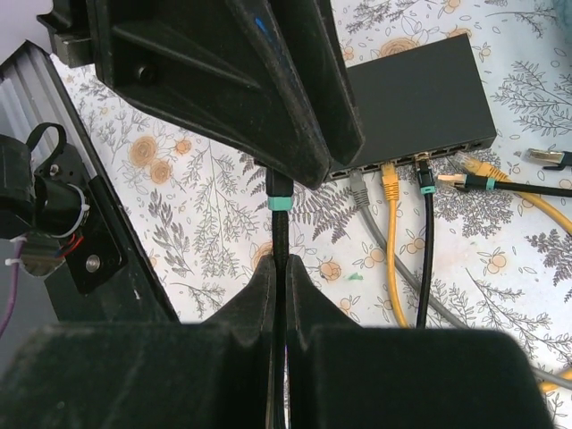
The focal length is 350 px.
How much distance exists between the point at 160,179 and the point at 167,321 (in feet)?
0.518

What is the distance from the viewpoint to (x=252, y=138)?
4.66 inches

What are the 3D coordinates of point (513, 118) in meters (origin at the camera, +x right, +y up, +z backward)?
(0.194, 0.085, -0.297)

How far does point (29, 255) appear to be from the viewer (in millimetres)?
440

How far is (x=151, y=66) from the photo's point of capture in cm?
12.3

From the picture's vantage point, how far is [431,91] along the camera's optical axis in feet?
0.979

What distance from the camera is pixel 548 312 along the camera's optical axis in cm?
26.0

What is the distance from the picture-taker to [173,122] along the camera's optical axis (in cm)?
12.3

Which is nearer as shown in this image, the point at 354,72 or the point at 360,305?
the point at 360,305

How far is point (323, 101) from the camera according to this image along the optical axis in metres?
0.125

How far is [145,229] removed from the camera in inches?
15.44

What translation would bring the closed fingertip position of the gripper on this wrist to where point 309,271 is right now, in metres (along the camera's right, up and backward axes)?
(0.023, -0.029, -0.174)

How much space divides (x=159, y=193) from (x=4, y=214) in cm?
14.1

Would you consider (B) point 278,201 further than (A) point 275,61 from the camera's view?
Yes

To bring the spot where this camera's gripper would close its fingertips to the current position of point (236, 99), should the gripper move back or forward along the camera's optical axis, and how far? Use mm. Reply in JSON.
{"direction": "back", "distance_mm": 36}

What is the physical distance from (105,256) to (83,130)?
0.185 metres

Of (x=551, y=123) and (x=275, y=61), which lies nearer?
(x=275, y=61)

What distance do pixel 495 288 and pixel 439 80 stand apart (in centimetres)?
17.8

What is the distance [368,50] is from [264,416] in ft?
1.188

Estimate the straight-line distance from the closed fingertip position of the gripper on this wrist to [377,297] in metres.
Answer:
0.177

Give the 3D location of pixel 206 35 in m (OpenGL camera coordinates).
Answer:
(-0.024, 0.056, -0.106)

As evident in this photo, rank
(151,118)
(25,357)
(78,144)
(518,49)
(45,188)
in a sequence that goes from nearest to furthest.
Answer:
1. (25,357)
2. (518,49)
3. (45,188)
4. (151,118)
5. (78,144)

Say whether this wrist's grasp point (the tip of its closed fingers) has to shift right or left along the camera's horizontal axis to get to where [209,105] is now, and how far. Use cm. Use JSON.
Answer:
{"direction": "left", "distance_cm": 2.5}

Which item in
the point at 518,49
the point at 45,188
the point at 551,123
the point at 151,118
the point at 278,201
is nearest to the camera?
the point at 278,201

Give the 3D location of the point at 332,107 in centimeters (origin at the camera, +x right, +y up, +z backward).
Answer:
(1.6, 3.9, -12.5)

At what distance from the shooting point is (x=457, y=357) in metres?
0.032

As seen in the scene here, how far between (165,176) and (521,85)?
0.361m
